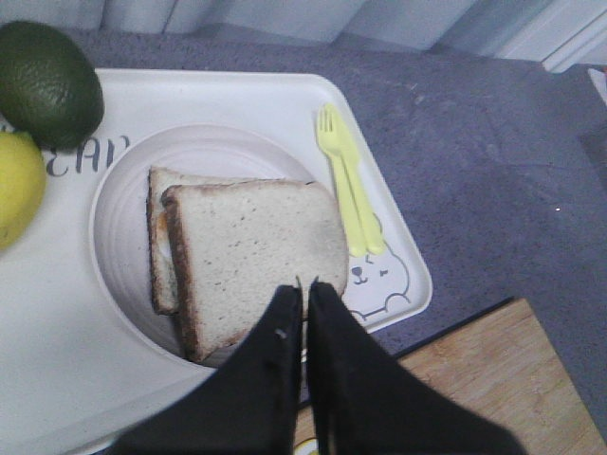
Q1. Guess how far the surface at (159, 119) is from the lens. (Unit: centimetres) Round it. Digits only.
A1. 39

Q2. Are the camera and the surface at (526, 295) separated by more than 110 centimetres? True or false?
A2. false

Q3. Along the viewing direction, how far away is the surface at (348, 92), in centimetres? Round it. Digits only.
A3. 53

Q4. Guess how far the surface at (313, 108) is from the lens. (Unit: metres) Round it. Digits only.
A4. 0.48

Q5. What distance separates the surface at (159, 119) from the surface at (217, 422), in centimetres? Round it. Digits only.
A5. 36

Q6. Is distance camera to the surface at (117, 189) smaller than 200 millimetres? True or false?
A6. false

